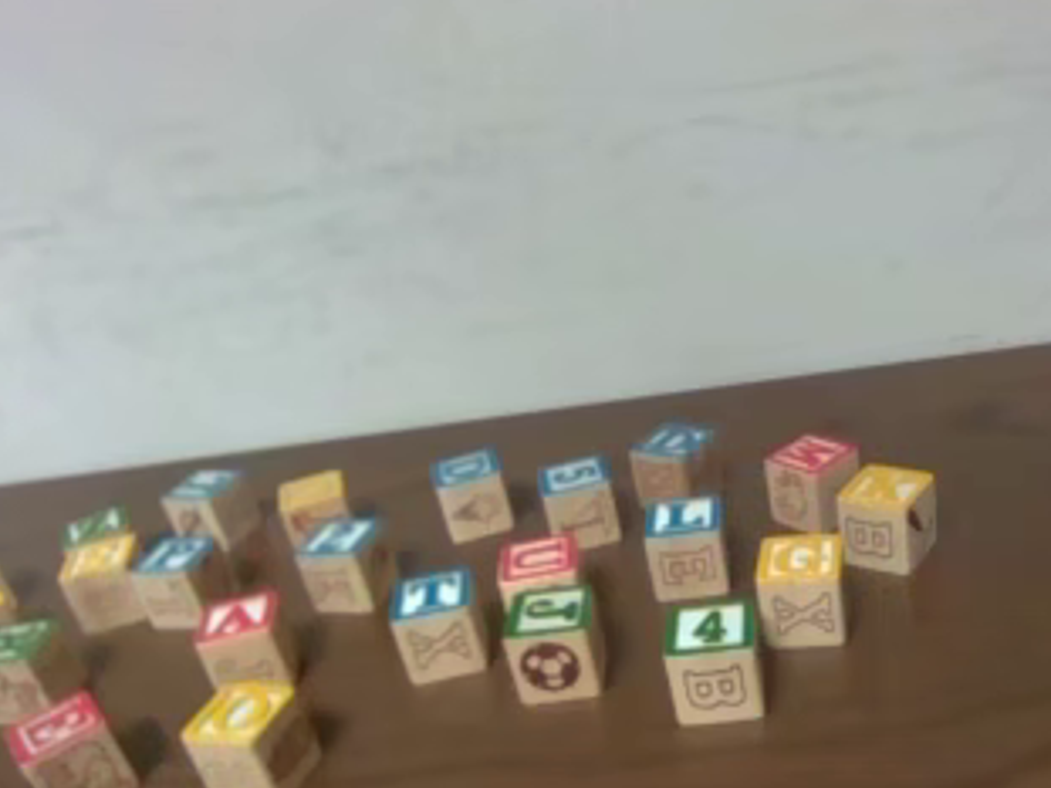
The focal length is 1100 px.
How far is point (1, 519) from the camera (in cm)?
62.4
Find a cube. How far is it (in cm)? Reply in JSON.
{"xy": [241, 634], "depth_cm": 41.8}
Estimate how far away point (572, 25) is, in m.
0.529
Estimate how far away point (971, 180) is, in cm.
56.1
